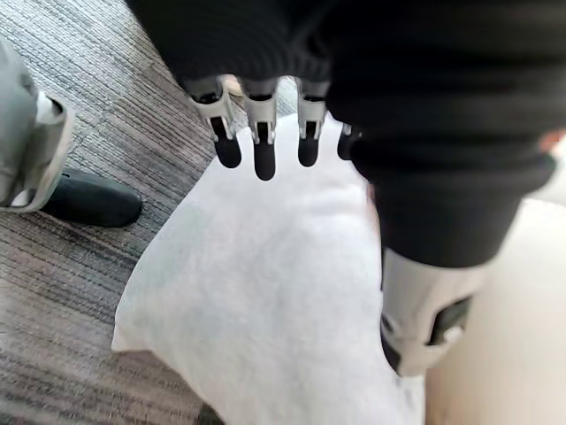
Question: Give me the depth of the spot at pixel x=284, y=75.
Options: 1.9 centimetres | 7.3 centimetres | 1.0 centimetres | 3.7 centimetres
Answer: 7.3 centimetres

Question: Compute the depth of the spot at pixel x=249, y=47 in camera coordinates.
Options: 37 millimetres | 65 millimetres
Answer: 65 millimetres

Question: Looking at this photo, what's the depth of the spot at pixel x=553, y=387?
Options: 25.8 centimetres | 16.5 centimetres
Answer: 16.5 centimetres

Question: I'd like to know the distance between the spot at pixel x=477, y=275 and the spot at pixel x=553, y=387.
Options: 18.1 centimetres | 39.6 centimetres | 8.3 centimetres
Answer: 18.1 centimetres

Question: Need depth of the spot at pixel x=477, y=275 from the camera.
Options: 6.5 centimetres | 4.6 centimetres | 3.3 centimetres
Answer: 6.5 centimetres

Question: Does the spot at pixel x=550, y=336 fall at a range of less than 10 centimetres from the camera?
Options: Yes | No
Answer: No

